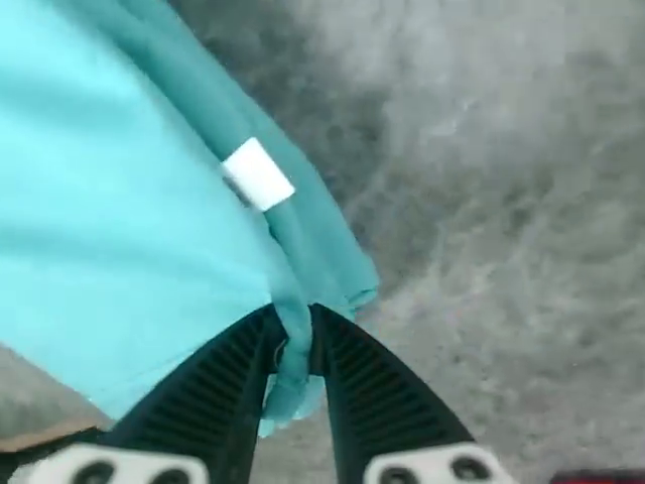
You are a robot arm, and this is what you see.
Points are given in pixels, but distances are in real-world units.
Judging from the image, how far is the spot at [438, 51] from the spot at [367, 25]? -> 2.2 centimeters
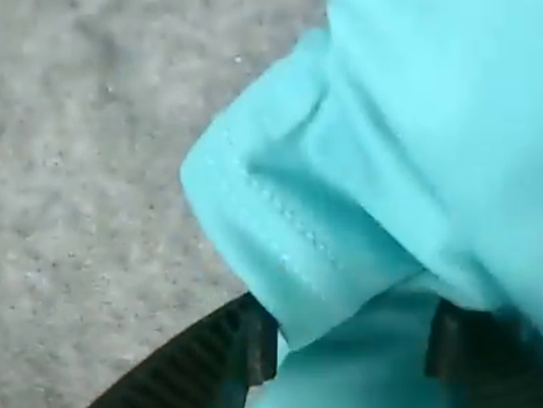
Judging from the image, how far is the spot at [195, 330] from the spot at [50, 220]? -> 5.2 centimeters
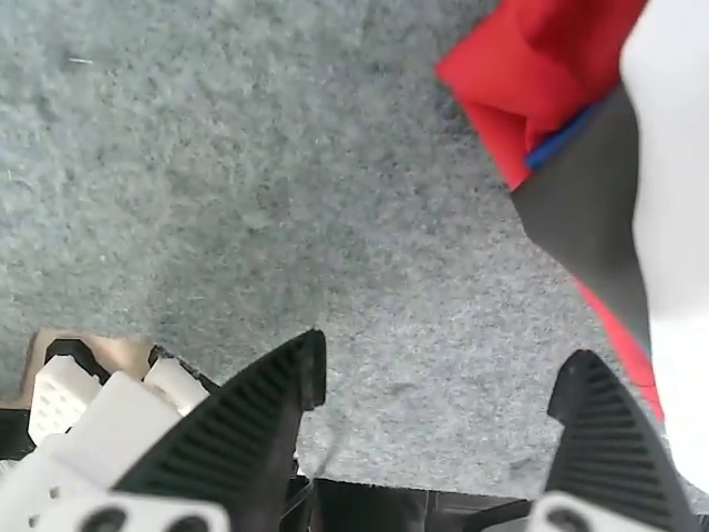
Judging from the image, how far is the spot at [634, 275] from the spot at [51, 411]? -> 26.0 centimeters
